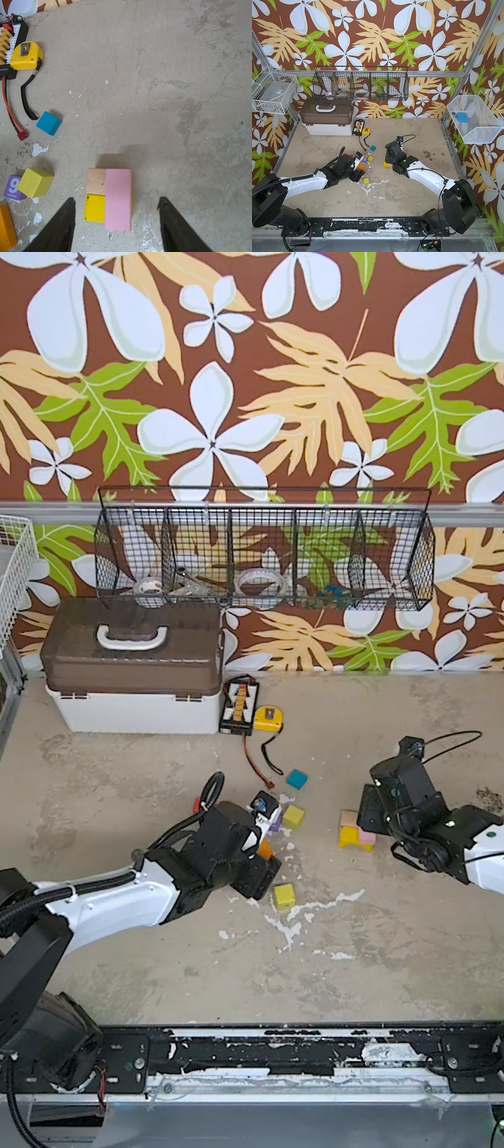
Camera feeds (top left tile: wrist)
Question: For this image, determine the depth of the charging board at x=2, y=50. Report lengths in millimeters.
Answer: About 283 mm

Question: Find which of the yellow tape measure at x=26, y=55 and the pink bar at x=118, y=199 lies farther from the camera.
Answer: The yellow tape measure

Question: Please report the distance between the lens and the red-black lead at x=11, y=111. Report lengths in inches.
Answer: About 10.3 in

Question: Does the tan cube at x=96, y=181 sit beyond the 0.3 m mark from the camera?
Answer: No

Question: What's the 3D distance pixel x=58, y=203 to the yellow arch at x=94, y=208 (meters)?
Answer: About 0.072 m

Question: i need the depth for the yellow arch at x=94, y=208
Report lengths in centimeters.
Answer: About 17.4 cm

